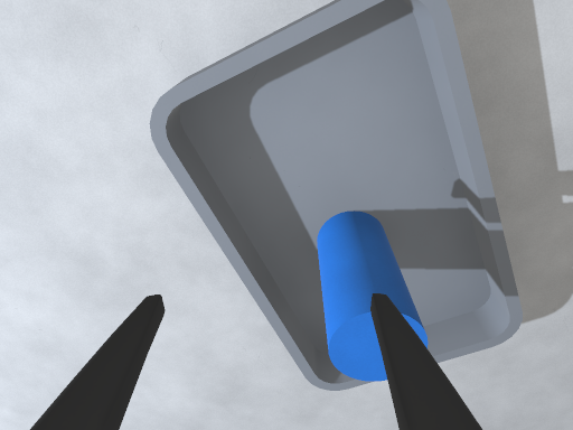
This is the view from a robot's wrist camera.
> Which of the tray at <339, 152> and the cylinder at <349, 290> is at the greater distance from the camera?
tray
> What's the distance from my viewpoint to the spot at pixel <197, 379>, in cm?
28.0
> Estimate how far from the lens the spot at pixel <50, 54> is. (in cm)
17.7
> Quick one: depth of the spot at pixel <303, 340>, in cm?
24.2
